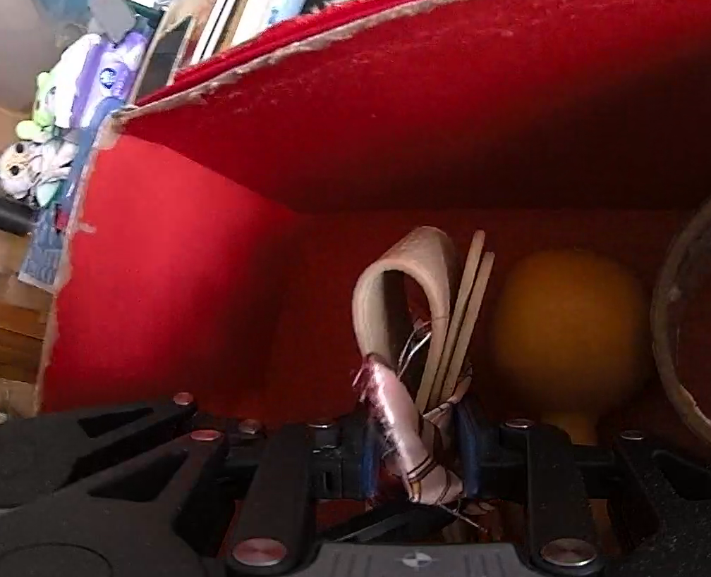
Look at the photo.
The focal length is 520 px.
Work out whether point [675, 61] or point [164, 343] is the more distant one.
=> point [164, 343]
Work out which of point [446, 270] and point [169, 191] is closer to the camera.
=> point [446, 270]
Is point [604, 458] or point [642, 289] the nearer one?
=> point [604, 458]
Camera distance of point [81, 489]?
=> about 69 mm
